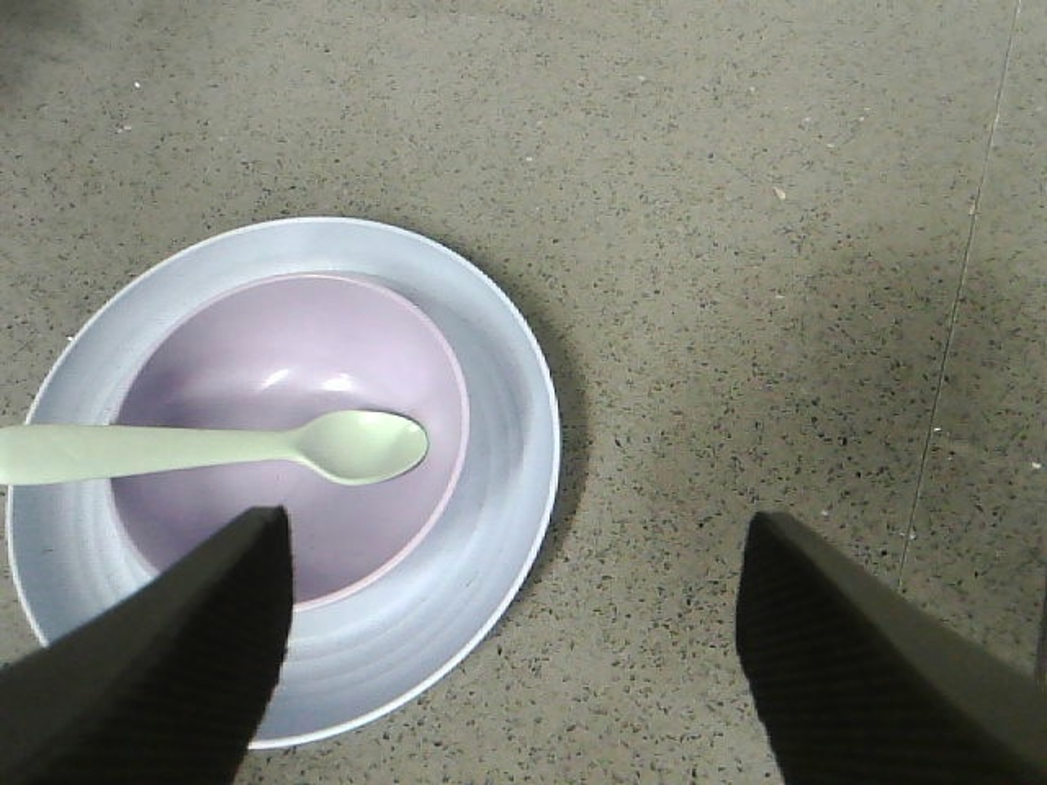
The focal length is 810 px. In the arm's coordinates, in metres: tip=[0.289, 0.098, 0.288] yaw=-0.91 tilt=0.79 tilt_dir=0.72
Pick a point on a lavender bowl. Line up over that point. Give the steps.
Lavender bowl: pixel (288, 350)
Where the gripper would land: (540, 667)
Error right in the picture ≈ -0.112 m
Error up in the picture ≈ 0.129 m
Picture right, in the arm's axes = (cos(yaw), sin(yaw)) = (cos(-0.91), sin(-0.91)) = (0.614, -0.790)
Picture up, in the arm's axes = (-sin(yaw), cos(yaw)) = (0.790, 0.614)
Move = error right × picture right + error up × picture up = -0.112 × (0.614, -0.790) + 0.129 × (0.790, 0.614) = (0.033, 0.168) m
New position = tip + move = (0.289, 0.098) + (0.033, 0.168) = (0.322, 0.266) m
Length of the move = √(0.033² + 0.168²) = 0.171 m
Already lined up (within 0.02 m)? 0.171 ≥ 0.02, so no
